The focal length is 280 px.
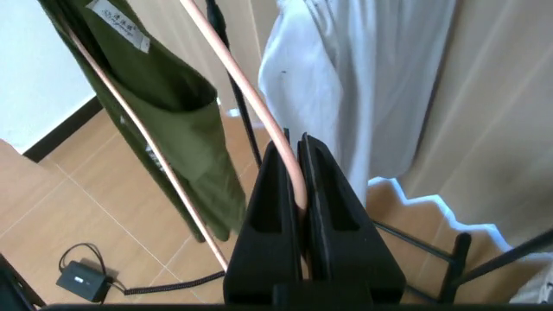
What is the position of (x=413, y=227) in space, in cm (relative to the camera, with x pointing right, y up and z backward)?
(51.5, -26.3, -102.5)

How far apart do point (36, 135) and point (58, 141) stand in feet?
0.381

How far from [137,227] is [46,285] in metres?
0.451

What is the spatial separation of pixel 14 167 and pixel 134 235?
96.4 centimetres

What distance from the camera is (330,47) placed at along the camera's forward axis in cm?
32.4

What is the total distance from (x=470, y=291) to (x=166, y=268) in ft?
3.666

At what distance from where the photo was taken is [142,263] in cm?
117.9

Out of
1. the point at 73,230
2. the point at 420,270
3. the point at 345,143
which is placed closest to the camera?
the point at 345,143

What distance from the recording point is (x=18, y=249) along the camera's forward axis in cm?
131.9

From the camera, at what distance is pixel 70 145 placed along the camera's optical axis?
5.276 feet

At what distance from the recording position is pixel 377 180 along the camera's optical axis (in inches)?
43.88

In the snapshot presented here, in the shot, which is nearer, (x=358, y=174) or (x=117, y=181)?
(x=358, y=174)

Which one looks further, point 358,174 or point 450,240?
point 450,240

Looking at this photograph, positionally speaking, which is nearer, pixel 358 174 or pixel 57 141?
pixel 358 174

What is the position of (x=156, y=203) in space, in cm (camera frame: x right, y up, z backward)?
(-55.3, -22.2, -132.0)

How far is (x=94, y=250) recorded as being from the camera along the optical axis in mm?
1243

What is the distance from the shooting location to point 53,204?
1.415m

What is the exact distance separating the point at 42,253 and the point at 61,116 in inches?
32.12

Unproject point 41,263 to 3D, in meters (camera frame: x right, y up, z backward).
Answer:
(-1.061, -0.490, -1.261)

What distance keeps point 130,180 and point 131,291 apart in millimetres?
537

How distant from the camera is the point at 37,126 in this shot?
1585 millimetres

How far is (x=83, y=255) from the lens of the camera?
4.089 ft

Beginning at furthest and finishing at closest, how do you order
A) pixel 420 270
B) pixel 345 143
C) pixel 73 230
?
pixel 73 230
pixel 420 270
pixel 345 143
